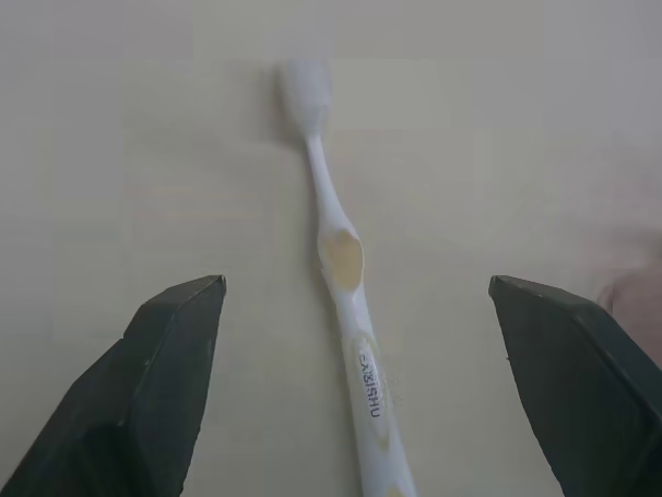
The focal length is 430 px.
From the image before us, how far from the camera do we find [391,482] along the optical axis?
0.434 feet

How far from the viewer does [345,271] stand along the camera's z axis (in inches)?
6.03

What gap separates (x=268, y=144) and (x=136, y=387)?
0.408 ft

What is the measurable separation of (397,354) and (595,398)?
0.088 metres

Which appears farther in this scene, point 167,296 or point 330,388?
point 330,388

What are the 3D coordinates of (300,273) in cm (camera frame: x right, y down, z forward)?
(-1.1, 0.9, 15.4)

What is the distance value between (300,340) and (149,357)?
85 mm

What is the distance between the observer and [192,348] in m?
0.078

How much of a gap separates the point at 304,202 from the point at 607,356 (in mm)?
118

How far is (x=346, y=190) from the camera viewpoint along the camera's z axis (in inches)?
6.61

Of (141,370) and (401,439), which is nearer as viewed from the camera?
(141,370)

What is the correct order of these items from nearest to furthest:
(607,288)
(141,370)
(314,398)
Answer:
(141,370) → (314,398) → (607,288)

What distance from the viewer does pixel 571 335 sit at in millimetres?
69

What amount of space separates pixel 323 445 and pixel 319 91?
13.4cm

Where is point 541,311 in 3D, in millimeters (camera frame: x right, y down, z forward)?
(39, 12, 79)

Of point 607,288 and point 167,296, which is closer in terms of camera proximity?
point 167,296

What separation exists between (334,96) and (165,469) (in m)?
0.151

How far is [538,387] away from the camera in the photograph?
0.257ft

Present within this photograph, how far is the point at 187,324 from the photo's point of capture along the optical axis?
0.076m

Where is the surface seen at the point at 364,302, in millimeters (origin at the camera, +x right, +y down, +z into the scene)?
(12, 19, 152)

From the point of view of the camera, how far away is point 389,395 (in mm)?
142

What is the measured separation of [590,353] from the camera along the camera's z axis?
0.065 metres

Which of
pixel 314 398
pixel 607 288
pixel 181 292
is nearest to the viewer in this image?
pixel 181 292
